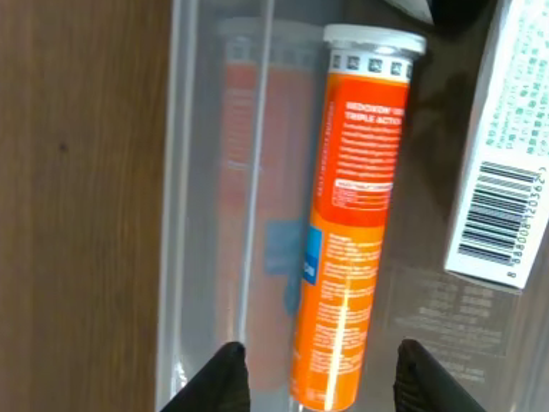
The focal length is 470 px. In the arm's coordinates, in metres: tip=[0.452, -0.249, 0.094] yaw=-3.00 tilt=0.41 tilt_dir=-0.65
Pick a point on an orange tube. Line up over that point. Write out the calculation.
Orange tube: at (352, 215)
Going straight down, the gripper lands at: (395, 248)
Gap right in the picture: about -0.009 m
Gap up in the picture: about 0.020 m
Picture right, in the arm's axes = (cos(yaw), sin(yaw)) = (cos(-3.00), sin(-3.00)) = (-0.990, -0.141)
Picture up, in the arm's axes = (-sin(yaw), cos(yaw)) = (0.141, -0.990)
Move = gap right * picture right + gap up * picture up = -0.009 * (-0.990, -0.141) + 0.020 * (0.141, -0.990) = (0.012, -0.019) m
Goal = tip + move = (0.452, -0.249) + (0.012, -0.019) = (0.464, -0.268) m
Length of the move = sqrt(0.012^2 + (-0.019)^2) = 0.022 m
Lined up before the move (within 0.02 m)? 0.022 >= 0.02, so no
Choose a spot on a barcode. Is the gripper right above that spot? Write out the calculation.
Barcode: at (499, 213)
Going straight down, the gripper lands at: (395, 248)
Gap right in the picture: about 0.035 m
Gap up in the picture: about 0.026 m
Picture right, in the arm's axes = (cos(yaw), sin(yaw)) = (cos(-3.00), sin(-3.00)) = (-0.990, -0.141)
Picture up, in the arm's axes = (-sin(yaw), cos(yaw)) = (0.141, -0.990)
Move = gap right * picture right + gap up * picture up = 0.035 * (-0.990, -0.141) + 0.026 * (0.141, -0.990) = (-0.031, -0.031) m
Goal = tip + move = (0.452, -0.249) + (-0.031, -0.031) = (0.421, -0.280) m
Length of the move = sqrt((-0.031)^2 + (-0.031)^2) = 0.044 m
Lined up (within 0.02 m)? 0.044 >= 0.02, so no
